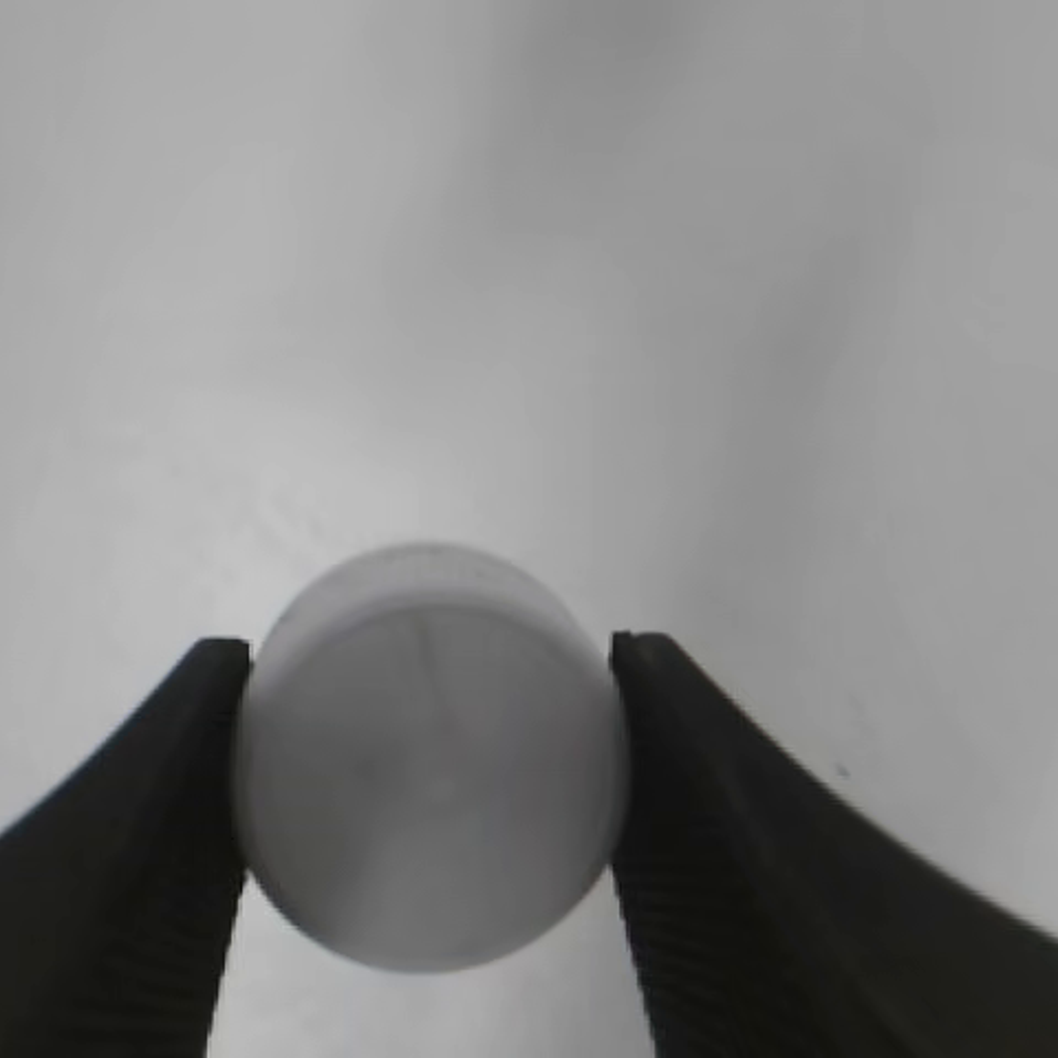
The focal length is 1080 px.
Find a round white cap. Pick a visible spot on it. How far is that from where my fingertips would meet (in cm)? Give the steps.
Where the fingertips would meet: pixel (435, 715), depth ≈ 12.1 cm
Round white cap: pixel (430, 759), depth ≈ 10.1 cm
Forward = object depth − fingertip depth = 10.1 − 12.1 = -2.0 cm
Right of the fingertips ≈ 0.0 cm
Down from the fingertips ≈ 0.0 cm
Total distance = √(forward² + right² + down²) = √((-2.0)² + 0.0² + 0.0²) = 2.0 cm
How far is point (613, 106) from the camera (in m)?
0.264
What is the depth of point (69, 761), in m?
0.301
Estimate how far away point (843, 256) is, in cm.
26.8
